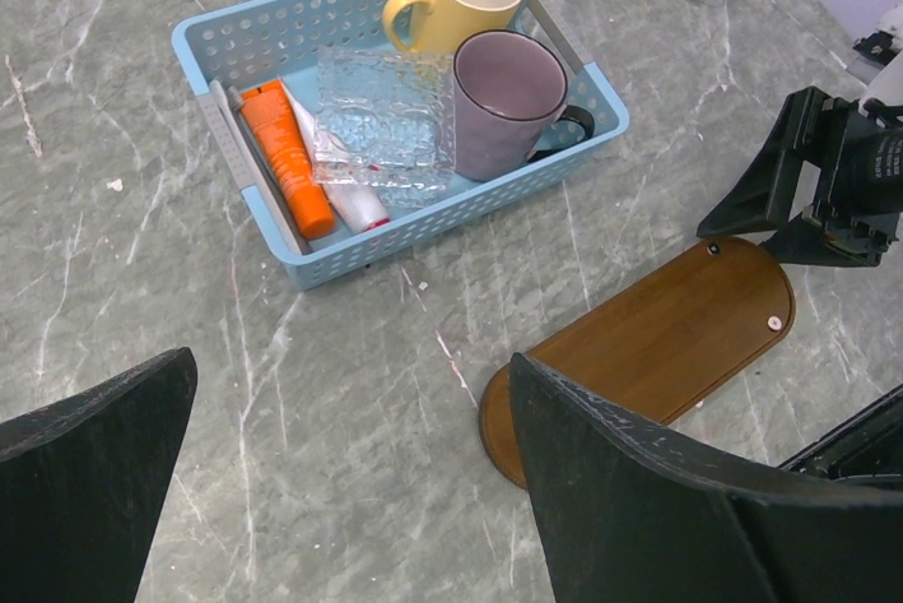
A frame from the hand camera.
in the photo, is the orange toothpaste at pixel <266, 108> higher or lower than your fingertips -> higher
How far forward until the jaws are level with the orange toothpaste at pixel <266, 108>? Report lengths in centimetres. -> 32.2 centimetres
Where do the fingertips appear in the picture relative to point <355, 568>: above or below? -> above
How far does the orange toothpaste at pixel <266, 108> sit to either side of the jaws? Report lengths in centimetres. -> 8.3 centimetres left
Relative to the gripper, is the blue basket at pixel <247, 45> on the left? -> yes
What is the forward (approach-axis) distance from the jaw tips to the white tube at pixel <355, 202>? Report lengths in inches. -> 9.8 inches
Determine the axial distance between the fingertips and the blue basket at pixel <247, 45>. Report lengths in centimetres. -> 35.5 centimetres
